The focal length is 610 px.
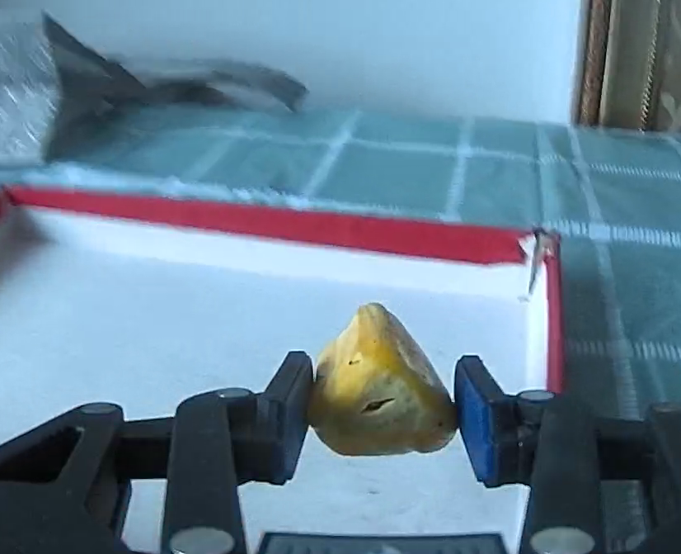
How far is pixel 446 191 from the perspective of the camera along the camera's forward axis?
39.1 cm

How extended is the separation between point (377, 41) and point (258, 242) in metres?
0.412

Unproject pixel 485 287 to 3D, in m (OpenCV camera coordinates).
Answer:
(0.068, 0.005, 0.284)

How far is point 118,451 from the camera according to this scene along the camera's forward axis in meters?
0.083

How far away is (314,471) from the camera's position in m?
0.209

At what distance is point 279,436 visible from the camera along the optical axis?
3.65 inches

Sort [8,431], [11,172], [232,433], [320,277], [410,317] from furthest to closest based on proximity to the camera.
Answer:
[11,172] → [320,277] → [410,317] → [8,431] → [232,433]

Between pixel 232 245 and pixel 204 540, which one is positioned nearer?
pixel 204 540

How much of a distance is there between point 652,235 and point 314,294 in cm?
20.3

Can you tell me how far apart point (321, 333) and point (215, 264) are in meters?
0.078

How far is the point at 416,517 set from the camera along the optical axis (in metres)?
0.192

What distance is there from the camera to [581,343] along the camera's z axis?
25.9 cm

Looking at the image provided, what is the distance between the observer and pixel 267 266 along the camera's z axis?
307 mm

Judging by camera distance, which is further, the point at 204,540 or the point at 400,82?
the point at 400,82

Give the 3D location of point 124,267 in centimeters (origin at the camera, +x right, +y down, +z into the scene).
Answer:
(-11.6, -0.3, 31.6)

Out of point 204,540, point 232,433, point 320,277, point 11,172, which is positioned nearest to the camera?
point 204,540

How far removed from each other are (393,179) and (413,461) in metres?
0.233

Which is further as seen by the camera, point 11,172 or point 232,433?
point 11,172

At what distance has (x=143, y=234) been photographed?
323 mm

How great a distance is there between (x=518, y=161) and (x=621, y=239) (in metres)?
0.119

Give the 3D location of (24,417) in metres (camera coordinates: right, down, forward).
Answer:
(-0.132, 0.061, 0.228)

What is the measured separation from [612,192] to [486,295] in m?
0.161

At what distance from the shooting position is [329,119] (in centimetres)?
49.6
